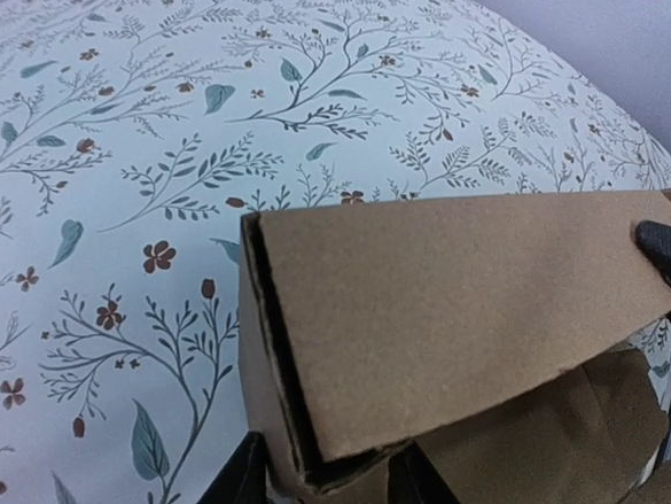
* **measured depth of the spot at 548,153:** 28.6 cm
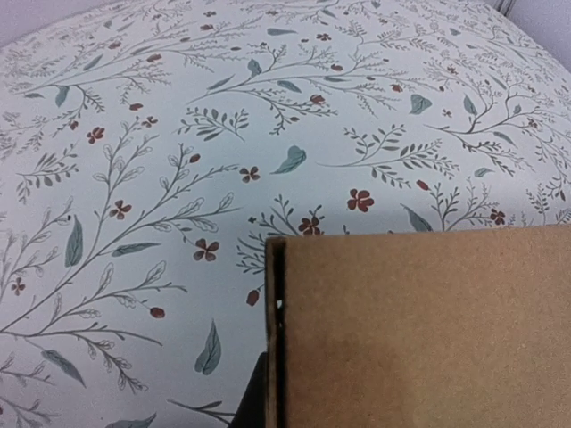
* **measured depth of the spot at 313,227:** 16.8 cm
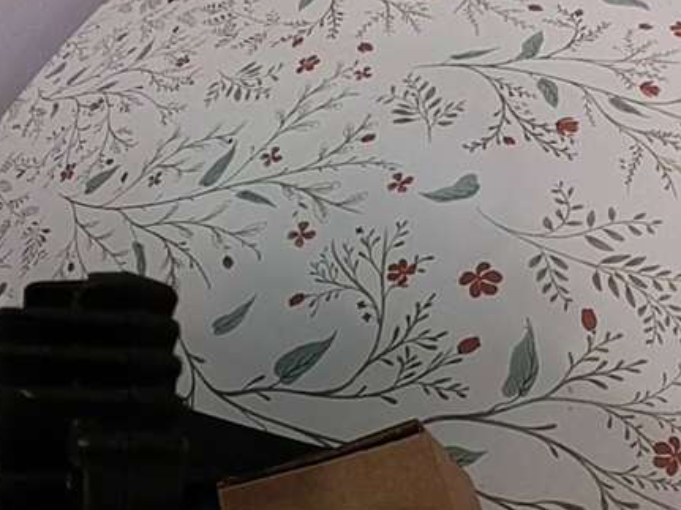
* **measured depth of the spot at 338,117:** 30.2 cm
